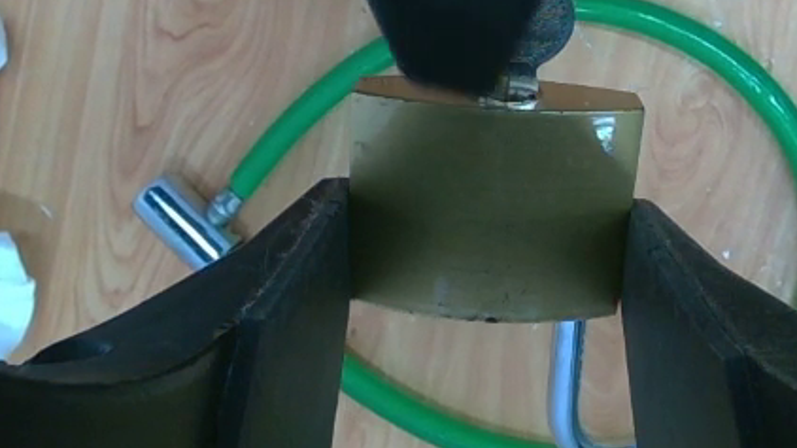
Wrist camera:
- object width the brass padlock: 4.6 centimeters
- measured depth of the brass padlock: 12.9 centimeters
